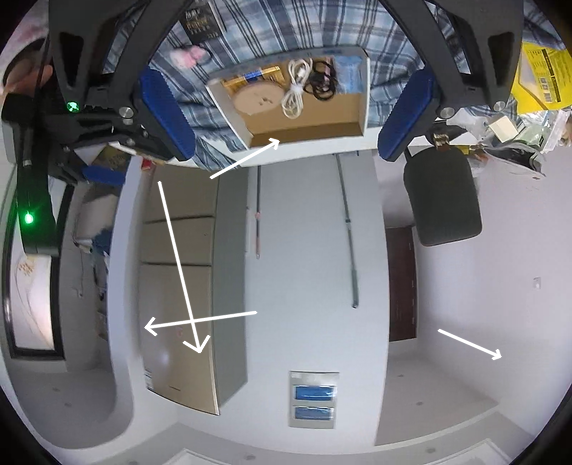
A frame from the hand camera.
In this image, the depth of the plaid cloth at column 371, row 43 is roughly 8.9 inches.
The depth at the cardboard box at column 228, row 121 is 14.0 inches.
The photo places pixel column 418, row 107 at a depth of 2.6 inches.
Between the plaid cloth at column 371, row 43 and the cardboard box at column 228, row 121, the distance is 10.9 inches.
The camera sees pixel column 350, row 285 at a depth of 52.2 inches.
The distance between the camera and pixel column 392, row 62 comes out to 9.9 inches.
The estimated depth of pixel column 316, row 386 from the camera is 46.2 inches.
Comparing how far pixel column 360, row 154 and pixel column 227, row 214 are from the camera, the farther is pixel column 360, row 154.
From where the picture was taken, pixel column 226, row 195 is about 49.6 inches away.
